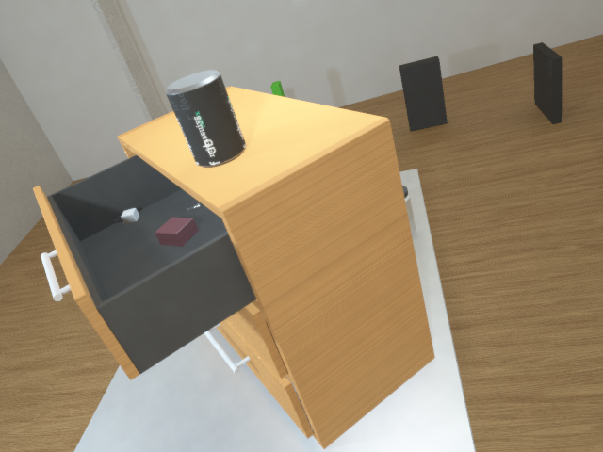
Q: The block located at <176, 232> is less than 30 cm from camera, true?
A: Nope
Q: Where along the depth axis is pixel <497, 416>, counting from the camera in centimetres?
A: Approx. 145.2 cm
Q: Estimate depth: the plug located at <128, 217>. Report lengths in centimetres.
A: Approx. 90.5 cm
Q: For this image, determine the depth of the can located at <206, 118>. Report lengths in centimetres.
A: Approx. 60.5 cm
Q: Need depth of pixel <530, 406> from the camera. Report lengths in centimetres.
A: Approx. 145.0 cm
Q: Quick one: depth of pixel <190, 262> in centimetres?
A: Approx. 55.1 cm
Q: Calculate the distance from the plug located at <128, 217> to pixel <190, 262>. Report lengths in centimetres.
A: Approx. 41.0 cm
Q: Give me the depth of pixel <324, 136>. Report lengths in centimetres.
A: Approx. 62.8 cm
